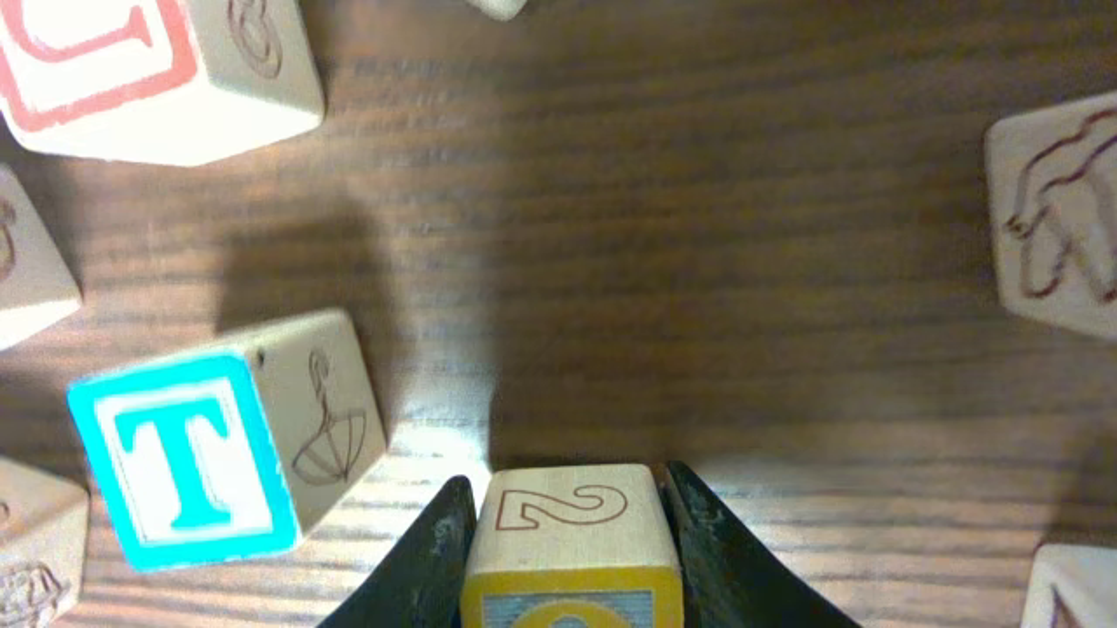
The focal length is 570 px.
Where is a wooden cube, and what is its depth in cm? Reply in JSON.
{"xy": [571, 552], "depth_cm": 7.5}
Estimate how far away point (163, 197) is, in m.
0.11
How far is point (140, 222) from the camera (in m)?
0.11
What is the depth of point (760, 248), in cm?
9.3
